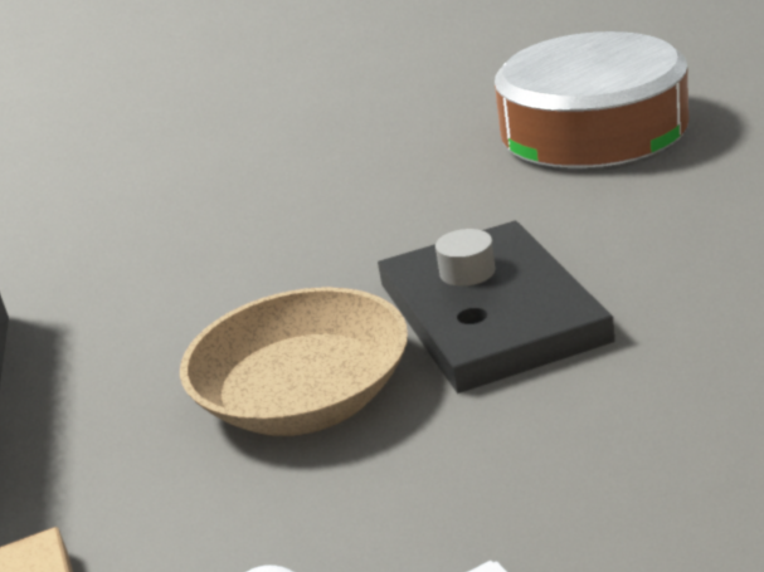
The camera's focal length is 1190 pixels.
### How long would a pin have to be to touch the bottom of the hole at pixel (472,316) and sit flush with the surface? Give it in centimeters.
0.5

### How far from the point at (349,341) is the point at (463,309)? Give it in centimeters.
4.2

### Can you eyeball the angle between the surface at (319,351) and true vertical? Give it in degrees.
90

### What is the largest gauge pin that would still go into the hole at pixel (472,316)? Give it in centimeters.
1.1

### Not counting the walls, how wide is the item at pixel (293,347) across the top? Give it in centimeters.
7.1

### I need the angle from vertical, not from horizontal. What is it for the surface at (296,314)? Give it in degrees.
35

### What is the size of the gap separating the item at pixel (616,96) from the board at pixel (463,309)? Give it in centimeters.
6.0

